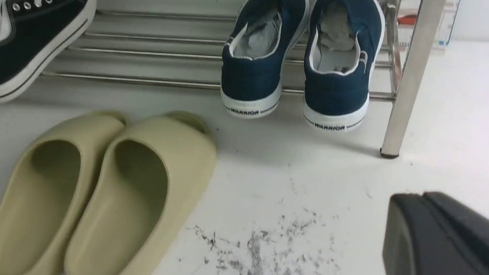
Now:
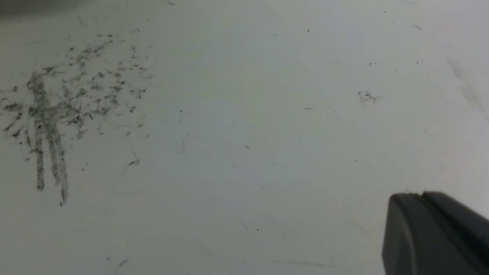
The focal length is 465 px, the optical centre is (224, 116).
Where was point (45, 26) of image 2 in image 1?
[264, 180]
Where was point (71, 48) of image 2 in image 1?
[283, 216]
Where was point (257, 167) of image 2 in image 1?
out of view
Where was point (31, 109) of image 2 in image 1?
[249, 273]
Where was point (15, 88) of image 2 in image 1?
[238, 243]
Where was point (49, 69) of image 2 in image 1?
[264, 233]
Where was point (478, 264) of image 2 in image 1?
on the gripper
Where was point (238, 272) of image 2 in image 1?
out of view
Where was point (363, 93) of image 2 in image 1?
out of view
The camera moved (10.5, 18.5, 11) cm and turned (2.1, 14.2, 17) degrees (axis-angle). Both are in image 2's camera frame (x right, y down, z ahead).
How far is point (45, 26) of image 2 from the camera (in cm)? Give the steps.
Same point in image 1: (264, 180)
Lens distortion: small
Corrected for the turn = (264, 180) rotated by (-2.1, -14.2, -17) degrees = (169, 200)
Parallax in y = 200 - 26 = 174 px
Pixels from centre = 200 - 116 = 84 px
Depth = (focal length · move down - pixels from centre · move ahead) / parallax = (465 · 18.5 - 84 · 11) / 174 = (8602.5 - 924) / 174 = 7678.5 / 174 = 44.1 cm
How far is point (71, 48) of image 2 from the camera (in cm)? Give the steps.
Same point in image 1: (283, 216)
Lens distortion: small
Corrected for the turn = (283, 216) rotated by (-2.1, -14.2, -17) degrees = (198, 228)
Parallax in y = 228 - 48 = 180 px
Pixels from centre = 228 - 116 = 112 px
Depth = (focal length · move down - pixels from centre · move ahead) / parallax = (465 · 18.5 - 112 · 11) / 180 = (8602.5 - 1232) / 180 = 7370.5 / 180 = 40.9 cm
